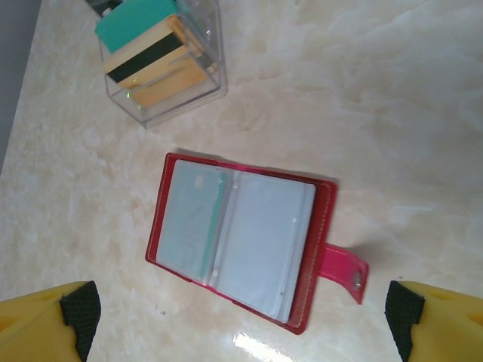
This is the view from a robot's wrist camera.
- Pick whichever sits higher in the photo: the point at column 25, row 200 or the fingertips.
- In the photo, the point at column 25, row 200 appears higher than the fingertips.
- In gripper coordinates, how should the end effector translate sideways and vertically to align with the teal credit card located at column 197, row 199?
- It's 3.7cm to the left and 4.8cm down in the gripper's frame.
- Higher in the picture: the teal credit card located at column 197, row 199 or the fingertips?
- The teal credit card located at column 197, row 199 is higher in the picture.
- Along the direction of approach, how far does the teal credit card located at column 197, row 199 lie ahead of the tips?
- That'd be 15.1cm.
